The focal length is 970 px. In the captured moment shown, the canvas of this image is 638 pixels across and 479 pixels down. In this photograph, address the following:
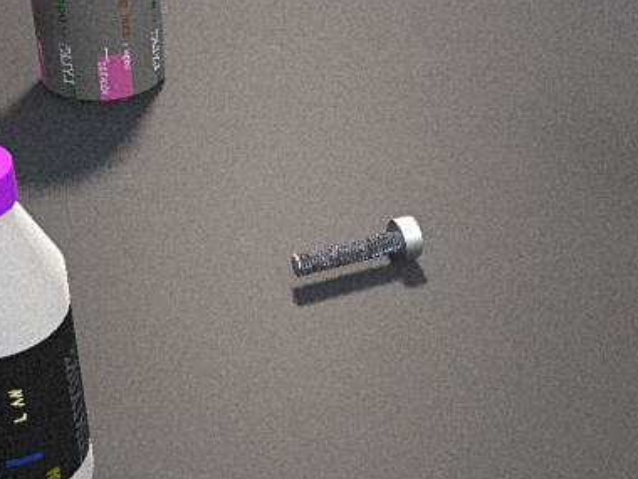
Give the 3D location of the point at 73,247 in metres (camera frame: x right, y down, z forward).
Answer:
(-0.132, 0.004, 0.519)

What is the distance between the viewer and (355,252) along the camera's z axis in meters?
0.50

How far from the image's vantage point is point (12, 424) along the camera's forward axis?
0.34 metres

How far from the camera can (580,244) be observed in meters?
0.54

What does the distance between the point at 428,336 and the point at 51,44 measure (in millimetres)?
323

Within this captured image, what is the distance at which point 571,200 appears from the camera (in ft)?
1.87

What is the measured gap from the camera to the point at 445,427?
425 millimetres

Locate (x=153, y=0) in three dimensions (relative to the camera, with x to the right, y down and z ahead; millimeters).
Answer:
(-108, -156, 626)

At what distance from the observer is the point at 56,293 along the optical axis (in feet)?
1.09

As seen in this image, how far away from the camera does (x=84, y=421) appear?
0.38m

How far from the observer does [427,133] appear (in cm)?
62.8

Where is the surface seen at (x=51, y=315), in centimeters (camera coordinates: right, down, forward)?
(-9.2, 2.6, 33.3)

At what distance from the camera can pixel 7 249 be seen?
31.6cm
